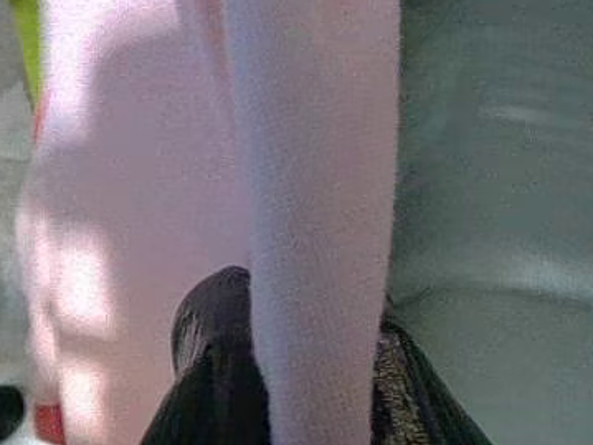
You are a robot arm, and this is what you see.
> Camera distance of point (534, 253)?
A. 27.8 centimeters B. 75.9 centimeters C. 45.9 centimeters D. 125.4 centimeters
C
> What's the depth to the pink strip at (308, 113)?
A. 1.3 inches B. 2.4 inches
B
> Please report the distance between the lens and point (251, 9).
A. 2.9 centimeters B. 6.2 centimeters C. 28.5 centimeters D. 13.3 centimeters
B
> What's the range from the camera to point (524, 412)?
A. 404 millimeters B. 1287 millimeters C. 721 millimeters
A
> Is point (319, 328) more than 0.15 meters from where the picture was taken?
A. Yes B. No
B
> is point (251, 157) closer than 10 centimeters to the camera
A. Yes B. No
A
